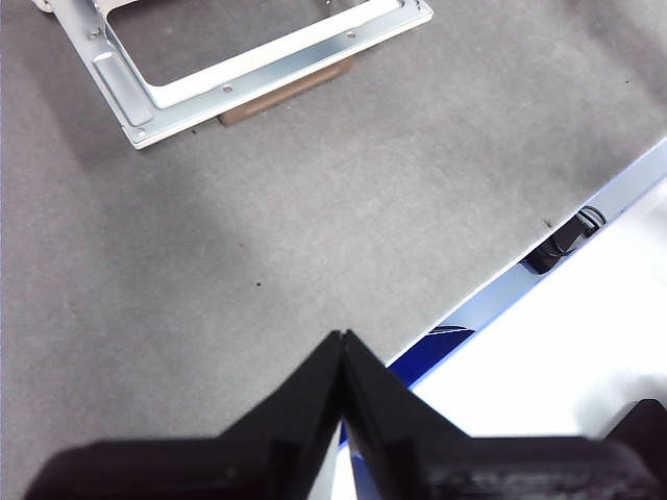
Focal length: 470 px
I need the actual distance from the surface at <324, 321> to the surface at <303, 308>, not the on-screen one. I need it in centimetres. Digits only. 1.9
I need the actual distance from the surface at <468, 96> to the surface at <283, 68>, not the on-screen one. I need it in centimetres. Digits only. 18.9
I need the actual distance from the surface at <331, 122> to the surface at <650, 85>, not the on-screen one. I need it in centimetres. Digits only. 35.3
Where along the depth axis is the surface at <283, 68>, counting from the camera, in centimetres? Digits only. 39.0
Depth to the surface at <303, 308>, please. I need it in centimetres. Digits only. 37.8
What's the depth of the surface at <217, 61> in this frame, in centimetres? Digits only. 43.4
